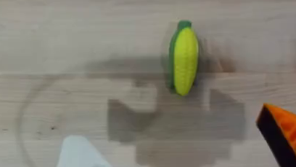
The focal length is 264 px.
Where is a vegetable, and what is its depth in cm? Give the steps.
Position in the image: (184, 57)
Endpoints: (182, 95), (185, 21)
Apparent size = sqrt((185 - 182)^2 + (95 - 21)^2) = 74 px
True size ≈ 9.6 cm
Distance = focal length * true size / apparent size = 264 * 9.6 / 74 = 34.2 cm
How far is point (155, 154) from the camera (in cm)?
37.0
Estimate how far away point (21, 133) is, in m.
0.375
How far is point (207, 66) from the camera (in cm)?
37.0
